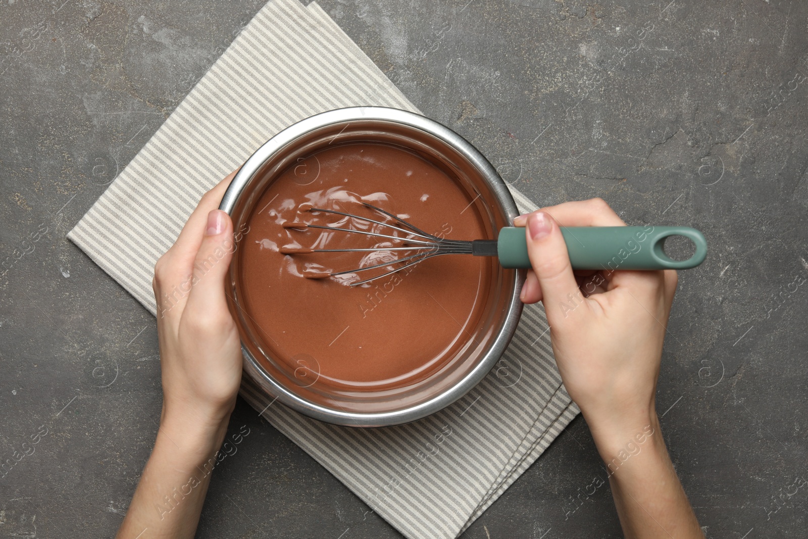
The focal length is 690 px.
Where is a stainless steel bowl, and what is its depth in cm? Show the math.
Location: (483, 201)
Opposite edges: (364, 106), (398, 422)
Size in pixels = √((398 − 364)² + (422 − 106)²) = 318 px
Actual size ≈ 20.5 cm
Depth = focal length × actual size ÷ size in pixels = 690 × 20.5 ÷ 318 = 44.5 cm
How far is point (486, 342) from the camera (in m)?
0.46
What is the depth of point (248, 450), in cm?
53.0
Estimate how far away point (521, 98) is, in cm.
54.5
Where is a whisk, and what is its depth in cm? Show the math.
Location: (512, 247)
Opposite edges: (283, 247), (706, 250)
Size in pixels = √((706 − 283)² + (250 − 247)²) = 423 px
Actual size ≈ 24.5 cm
Depth = focal length × actual size ÷ size in pixels = 690 × 24.5 ÷ 423 = 40.0 cm
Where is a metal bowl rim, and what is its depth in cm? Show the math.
Location: (503, 201)
Opposite edges: (362, 106), (403, 422)
Size in pixels = √((403 − 362)² + (422 − 106)²) = 319 px
Actual size ≈ 20.3 cm
Depth = focal length × actual size ÷ size in pixels = 690 × 20.3 ÷ 319 = 43.9 cm
